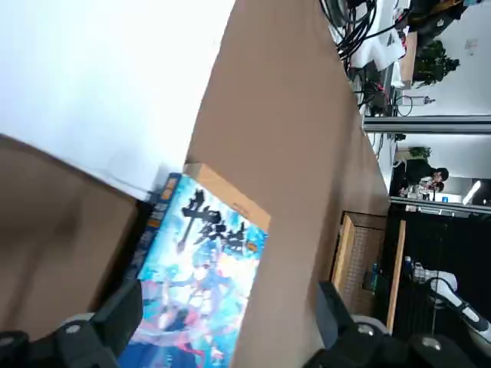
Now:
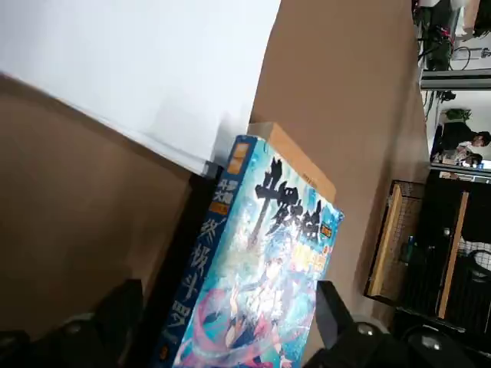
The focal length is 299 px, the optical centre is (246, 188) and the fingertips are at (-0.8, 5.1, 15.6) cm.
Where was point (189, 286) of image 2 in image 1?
[129, 278]
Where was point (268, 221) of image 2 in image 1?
[194, 234]
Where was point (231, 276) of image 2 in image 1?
[163, 273]
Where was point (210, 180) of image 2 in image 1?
[151, 205]
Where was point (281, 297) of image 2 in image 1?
[209, 296]
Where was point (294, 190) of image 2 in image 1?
[217, 213]
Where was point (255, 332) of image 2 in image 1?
[186, 321]
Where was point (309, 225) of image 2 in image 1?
[234, 240]
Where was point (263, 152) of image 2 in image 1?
[187, 184]
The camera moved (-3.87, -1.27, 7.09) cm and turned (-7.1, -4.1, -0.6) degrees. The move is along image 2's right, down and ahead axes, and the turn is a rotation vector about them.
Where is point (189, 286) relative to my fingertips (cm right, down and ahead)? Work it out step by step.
Match in image 1: (129, 278)
Lens distortion: small
With the camera's turn undone = (129, 278) rotated by (7.1, 4.1, 0.6) degrees = (155, 236)
Parallax in y = 236 - 286 = -50 px
Pixels from centre = 236 - 188 = 48 px
Depth = (focal length * move down - pixels from centre * move ahead) / parallax = (299 * (-1.27) - 48 * 7.09) / (-50) = (-379.73 - 340.32) / (-50) = -720.05 / (-50) = 14.4 cm
Right of the camera = (x - centre x) * depth / focal length = (189 - 246) * 14.4 / 299 = -2.7 cm
Down from the camera = (y - centre y) * depth / focal length = (286 - 188) * 14.4 / 299 = 4.7 cm
From the fingertips = (right, down, depth) - fingertips = (-2.7, 4.7, 14.4) - (-0.8, 5.1, 15.6) = (-1.9, -0.4, -1.2) cm
If I closed now, would that point be between the fingertips? yes
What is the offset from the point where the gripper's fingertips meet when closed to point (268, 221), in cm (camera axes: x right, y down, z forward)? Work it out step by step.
Match in image 1: (194, 234)
Lens distortion: small
With the camera's turn undone = (194, 234) rotated by (7.1, 4.1, 0.6) degrees = (216, 196)
Parallax in x = 216 - 268 = -52 px
Pixels from centre = 216 - 246 = -30 px
Depth = (focal length * move right - pixels from centre * move ahead) / parallax = (299 * (-3.87) - (-30) * 7.09) / (-52) = (-1157.13 - (-212.7)) / (-52) = -944.43 / (-52) = 18.2 cm
Right of the camera = (x - centre x) * depth / focal length = (268 - 246) * 18.2 / 299 = 1.3 cm
Down from the camera = (y - centre y) * depth / focal length = (221 - 188) * 18.2 / 299 = 2.0 cm
From the fingertips = (right, down, depth) - fingertips = (1.3, 2.0, 18.2) - (-0.8, 5.1, 15.6) = (2.1, -3.1, 2.6) cm
If I closed now, would that point be between the fingertips? no
